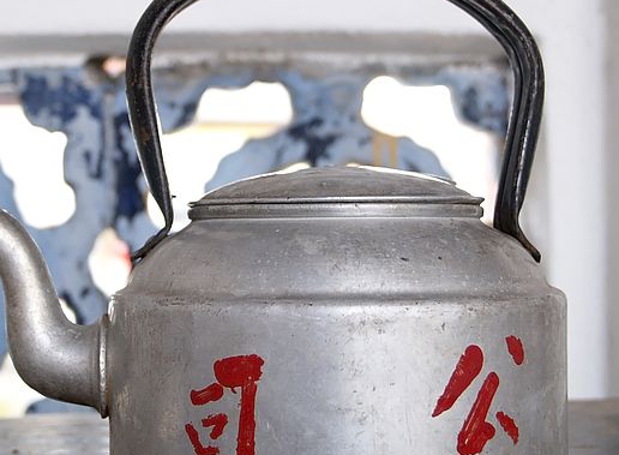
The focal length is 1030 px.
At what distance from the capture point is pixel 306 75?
1.61 meters

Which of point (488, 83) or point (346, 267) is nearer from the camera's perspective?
point (346, 267)

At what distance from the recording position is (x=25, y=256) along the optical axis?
0.72m

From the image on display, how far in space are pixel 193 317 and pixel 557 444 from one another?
25 centimetres

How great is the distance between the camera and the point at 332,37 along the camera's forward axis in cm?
153

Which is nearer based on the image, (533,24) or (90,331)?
(90,331)

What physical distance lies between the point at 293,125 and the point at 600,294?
0.53 m

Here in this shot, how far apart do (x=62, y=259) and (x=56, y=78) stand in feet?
0.92

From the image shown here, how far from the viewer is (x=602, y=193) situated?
60.9 inches

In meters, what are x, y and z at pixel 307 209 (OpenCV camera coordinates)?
(0.00, -0.01, 0.65)

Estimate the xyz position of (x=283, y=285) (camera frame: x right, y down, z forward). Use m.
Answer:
(-0.02, 0.03, 0.60)

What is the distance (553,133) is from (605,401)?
452 millimetres

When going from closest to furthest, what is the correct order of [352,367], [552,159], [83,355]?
1. [352,367]
2. [83,355]
3. [552,159]

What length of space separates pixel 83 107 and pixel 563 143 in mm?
730

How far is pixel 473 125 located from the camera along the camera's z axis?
1.64 m

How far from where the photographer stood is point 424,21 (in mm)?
1507

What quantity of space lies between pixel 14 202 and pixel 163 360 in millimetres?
1040

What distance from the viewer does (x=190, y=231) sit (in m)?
0.69

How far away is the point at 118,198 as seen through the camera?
1586mm

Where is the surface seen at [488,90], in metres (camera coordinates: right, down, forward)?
(0.29, -0.22, 1.65)

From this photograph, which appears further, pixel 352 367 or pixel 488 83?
pixel 488 83

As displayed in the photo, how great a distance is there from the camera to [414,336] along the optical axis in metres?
0.60

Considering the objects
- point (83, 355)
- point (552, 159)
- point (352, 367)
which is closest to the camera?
point (352, 367)
